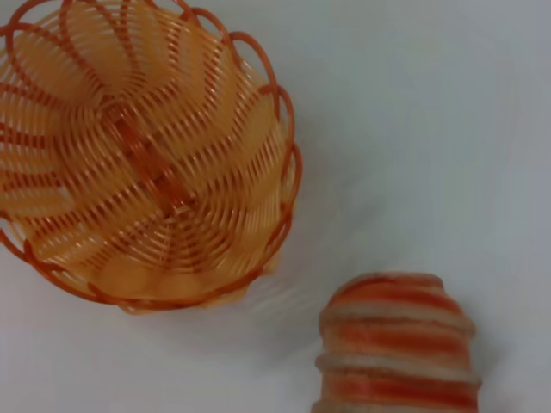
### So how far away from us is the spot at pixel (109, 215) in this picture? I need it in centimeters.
24.2 centimeters from the camera.

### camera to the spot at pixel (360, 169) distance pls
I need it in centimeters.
Depth: 26.4 centimeters.

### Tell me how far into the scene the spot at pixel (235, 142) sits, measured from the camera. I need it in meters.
0.253 meters, roughly.

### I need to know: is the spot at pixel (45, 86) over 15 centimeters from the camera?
Yes

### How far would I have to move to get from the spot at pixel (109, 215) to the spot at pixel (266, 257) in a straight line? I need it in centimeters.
About 8.5 centimeters, straight-line.

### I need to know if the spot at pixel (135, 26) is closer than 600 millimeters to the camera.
Yes

